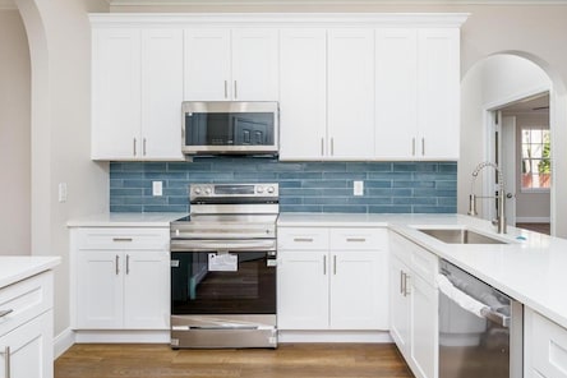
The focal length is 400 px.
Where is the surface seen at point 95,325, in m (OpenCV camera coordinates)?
(-1.32, 0.95, 2.89)

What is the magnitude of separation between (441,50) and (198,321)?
2.68m

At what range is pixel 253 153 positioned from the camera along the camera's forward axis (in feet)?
10.5

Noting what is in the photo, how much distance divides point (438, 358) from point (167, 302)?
1.82 meters

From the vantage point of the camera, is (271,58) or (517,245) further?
(271,58)

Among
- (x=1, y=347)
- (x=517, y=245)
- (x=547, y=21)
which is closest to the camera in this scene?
(x=1, y=347)

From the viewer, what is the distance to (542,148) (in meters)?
8.62

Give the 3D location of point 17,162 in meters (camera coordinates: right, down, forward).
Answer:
(-1.98, -0.20, 3.00)

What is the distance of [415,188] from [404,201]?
146mm

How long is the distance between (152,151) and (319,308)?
174 cm

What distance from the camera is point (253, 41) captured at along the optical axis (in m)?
3.09

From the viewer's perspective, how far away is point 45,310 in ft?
5.24

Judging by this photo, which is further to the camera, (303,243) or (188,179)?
(188,179)

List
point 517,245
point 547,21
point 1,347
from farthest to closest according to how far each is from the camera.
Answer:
point 547,21 > point 517,245 > point 1,347

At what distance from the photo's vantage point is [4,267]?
149cm

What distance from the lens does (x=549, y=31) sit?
11.0 ft

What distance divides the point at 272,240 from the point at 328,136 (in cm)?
95

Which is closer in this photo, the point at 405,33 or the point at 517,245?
the point at 517,245

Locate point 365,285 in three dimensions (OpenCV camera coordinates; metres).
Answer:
(0.58, 0.68, 2.90)

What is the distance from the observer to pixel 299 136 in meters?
3.15

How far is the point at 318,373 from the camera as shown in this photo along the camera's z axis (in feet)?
8.26

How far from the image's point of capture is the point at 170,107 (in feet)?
10.3

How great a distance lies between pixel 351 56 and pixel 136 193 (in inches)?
82.9
